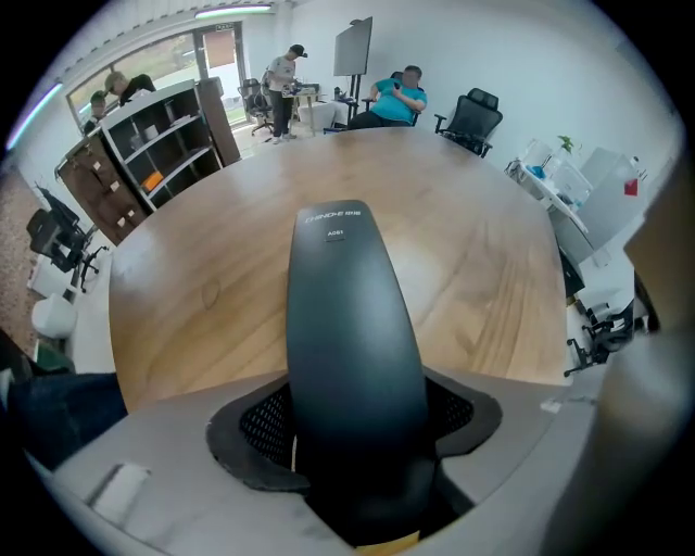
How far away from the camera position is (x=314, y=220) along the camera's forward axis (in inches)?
4.11

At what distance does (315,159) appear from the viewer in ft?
0.725

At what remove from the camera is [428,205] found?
0.187 meters

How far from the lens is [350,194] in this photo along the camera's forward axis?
179mm

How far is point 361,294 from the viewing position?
0.082 meters

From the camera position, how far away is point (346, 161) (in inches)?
8.81

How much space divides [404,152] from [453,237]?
0.240 m

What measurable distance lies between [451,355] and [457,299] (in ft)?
0.162

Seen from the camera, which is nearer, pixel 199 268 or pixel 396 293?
pixel 396 293

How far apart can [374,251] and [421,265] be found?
68 mm

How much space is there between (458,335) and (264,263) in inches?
6.53

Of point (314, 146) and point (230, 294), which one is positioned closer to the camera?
point (230, 294)

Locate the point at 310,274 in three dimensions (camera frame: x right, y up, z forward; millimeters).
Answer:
(-22, 3, 89)

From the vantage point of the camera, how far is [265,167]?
7.95 inches

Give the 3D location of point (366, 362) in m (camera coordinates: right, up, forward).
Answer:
(0.008, -0.039, 0.072)

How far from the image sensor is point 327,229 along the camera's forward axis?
100 mm

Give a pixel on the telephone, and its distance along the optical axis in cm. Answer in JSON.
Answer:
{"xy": [349, 315], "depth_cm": 7.8}

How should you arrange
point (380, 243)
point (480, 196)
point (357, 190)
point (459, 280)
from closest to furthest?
1. point (380, 243)
2. point (459, 280)
3. point (357, 190)
4. point (480, 196)

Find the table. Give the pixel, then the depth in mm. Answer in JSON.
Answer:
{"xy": [489, 250], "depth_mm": 163}
